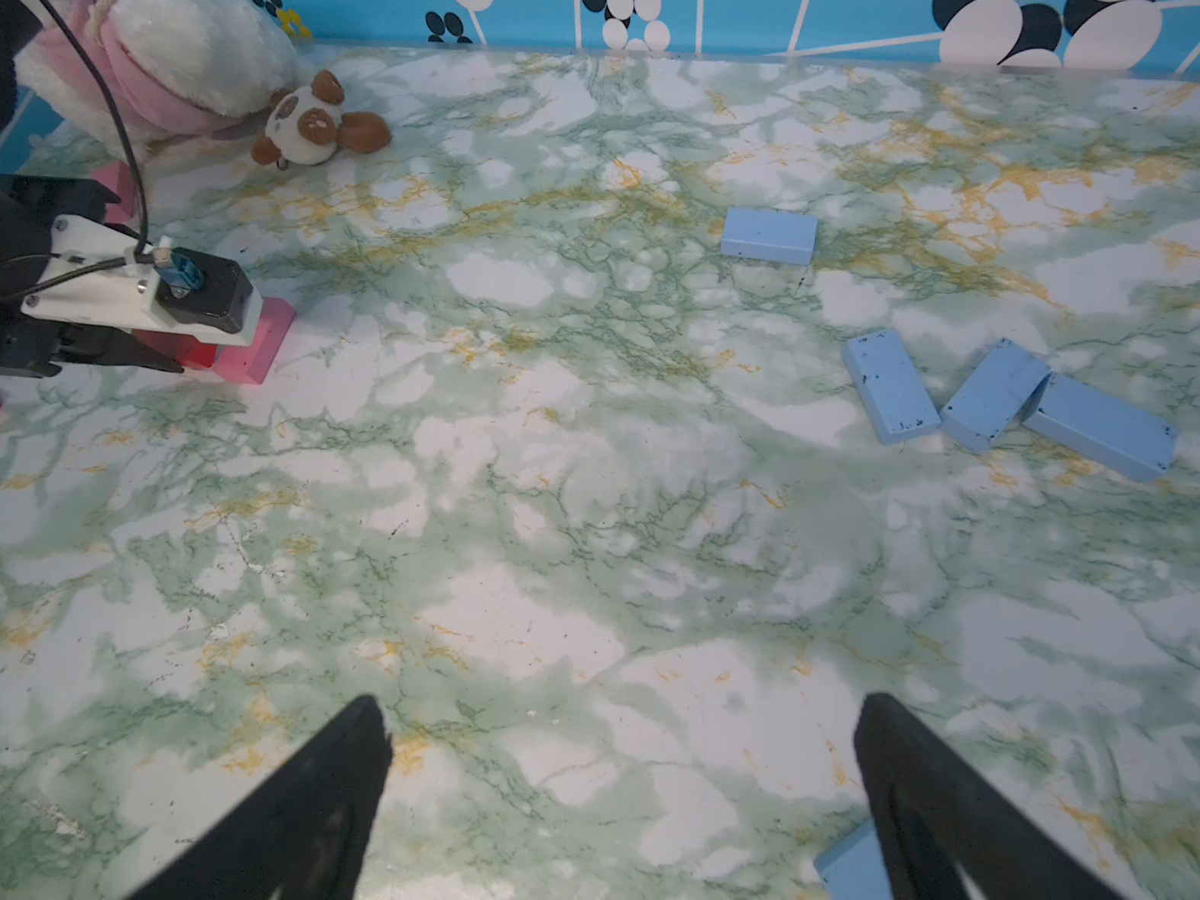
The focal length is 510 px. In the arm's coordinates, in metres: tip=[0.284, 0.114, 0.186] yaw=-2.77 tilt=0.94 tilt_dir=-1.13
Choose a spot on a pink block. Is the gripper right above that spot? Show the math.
Pink block: at (241, 366)
Where the gripper would land: (644, 718)
Gap right in the picture: about -0.268 m
Gap up in the picture: about 0.194 m
Picture right, in the arm's axes = (cos(yaw), sin(yaw)) = (cos(-2.77), sin(-2.77)) = (-0.932, -0.363)
Picture up, in the arm's axes = (-sin(yaw), cos(yaw)) = (0.363, -0.932)
Move = gap right * picture right + gap up * picture up = -0.268 * (-0.932, -0.363) + 0.194 * (0.363, -0.932) = (0.320, -0.084) m
Target = tip + move = (0.284, 0.114) + (0.320, -0.084) = (0.604, 0.030) m
Distance to move = sqrt(0.320^2 + (-0.084)^2) = 0.331 m
Lined up (within 0.02 m)? 0.331 >= 0.02, so no
